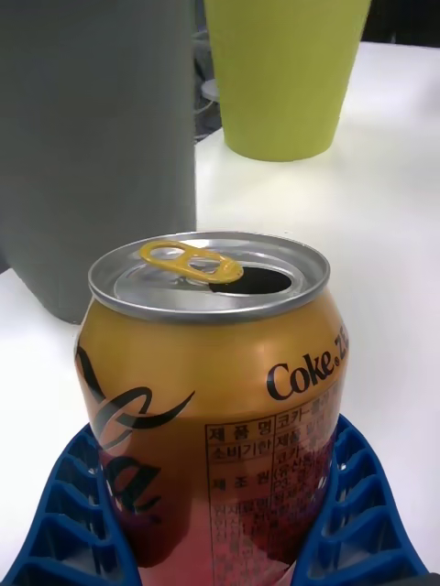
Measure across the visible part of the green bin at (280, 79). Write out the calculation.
Real size ≈ 16.4 cm
Edges: (215, 81), (348, 81)
Size in the image = 348 - 215 = 133 px
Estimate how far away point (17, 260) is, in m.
0.26
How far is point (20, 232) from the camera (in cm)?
22.8
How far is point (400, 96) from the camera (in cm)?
61.1
